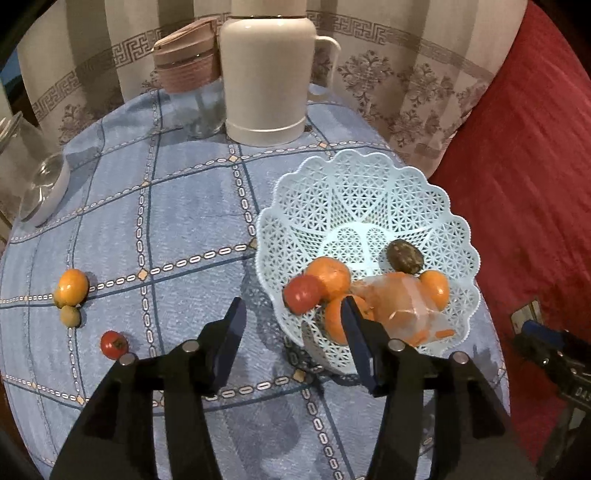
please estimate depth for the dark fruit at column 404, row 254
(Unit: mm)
about 199 mm
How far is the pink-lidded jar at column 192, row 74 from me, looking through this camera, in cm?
about 19.6 cm
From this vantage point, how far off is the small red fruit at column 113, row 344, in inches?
about 5.6 in
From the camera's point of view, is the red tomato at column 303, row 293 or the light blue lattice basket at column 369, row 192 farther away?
the light blue lattice basket
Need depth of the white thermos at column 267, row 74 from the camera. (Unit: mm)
about 205 mm
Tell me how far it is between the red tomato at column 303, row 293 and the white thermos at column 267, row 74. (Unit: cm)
about 23.4 cm
